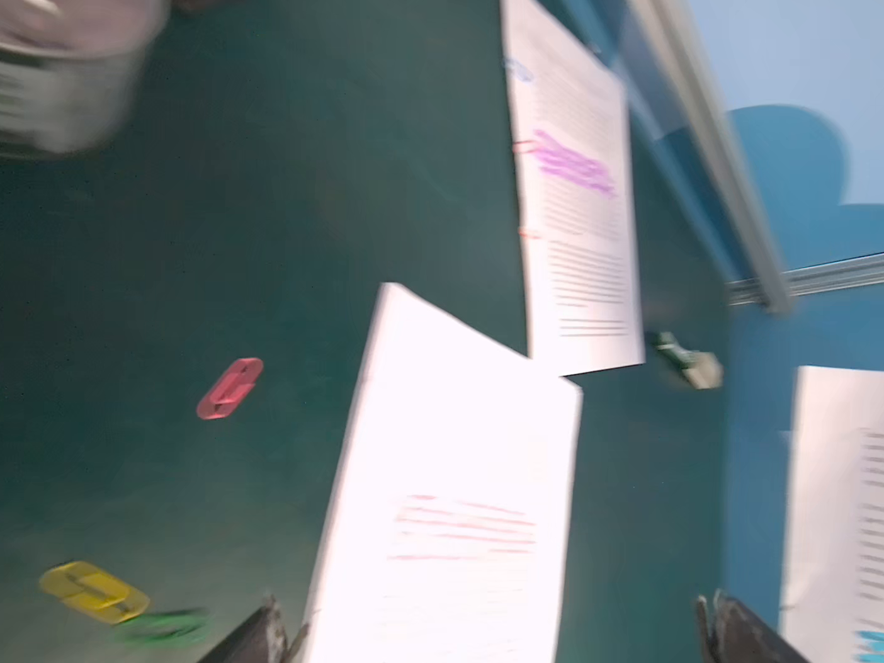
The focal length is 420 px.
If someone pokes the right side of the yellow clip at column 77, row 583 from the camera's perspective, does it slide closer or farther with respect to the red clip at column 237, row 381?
farther
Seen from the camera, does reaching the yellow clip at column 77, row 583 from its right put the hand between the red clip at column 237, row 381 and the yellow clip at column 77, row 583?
yes
